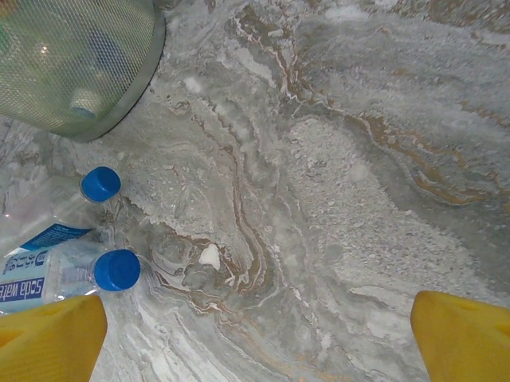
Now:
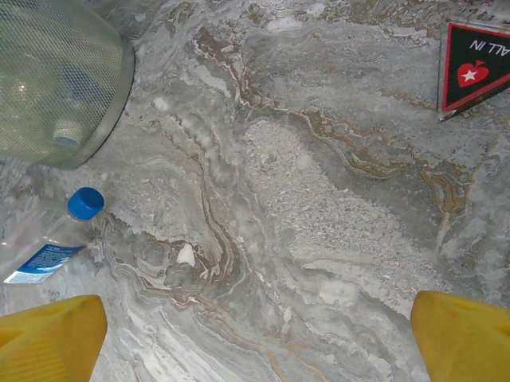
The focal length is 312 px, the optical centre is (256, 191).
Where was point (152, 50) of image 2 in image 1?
[186, 24]
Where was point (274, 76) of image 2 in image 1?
[330, 71]
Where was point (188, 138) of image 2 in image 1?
[222, 126]
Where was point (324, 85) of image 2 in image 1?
[391, 89]
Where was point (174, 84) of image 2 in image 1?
[209, 65]
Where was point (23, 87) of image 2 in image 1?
[45, 48]
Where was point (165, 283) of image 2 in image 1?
[183, 283]
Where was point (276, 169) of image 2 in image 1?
[324, 175]
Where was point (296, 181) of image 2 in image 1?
[349, 193]
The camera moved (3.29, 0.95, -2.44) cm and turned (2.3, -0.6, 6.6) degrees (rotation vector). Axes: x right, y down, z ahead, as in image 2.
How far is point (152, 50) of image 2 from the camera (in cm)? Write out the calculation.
Match in image 1: (186, 24)
Lens distortion: small
With the camera's turn undone = (186, 24) rotated by (-2.3, 0.6, -6.6) degrees = (173, 49)
Shift in x = 173 - 152 = 21 px
Pixels from centre = 173 - 256 = -83 px
Depth = (focal length · move right - pixels from centre · move ahead) / shift = (312 · 3.29 - (-83) · (-2.44)) / 21 = (1026.48 - 202.52) / 21 = 823.96 / 21 = 39.2 cm
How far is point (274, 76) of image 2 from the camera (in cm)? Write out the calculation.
Match in image 1: (330, 71)
Lens distortion: small
With the camera's turn undone = (330, 71) rotated by (-2.3, 0.6, -6.6) degrees = (319, 77)
Shift in x = 319 - 274 = 45 px
Pixels from centre = 319 - 256 = 63 px
Depth = (focal length · move right - pixels from centre · move ahead) / shift = (312 · 3.29 - 63 · (-2.44)) / 45 = (1026.48 - (-153.72)) / 45 = 1180.2 / 45 = 26.2 cm
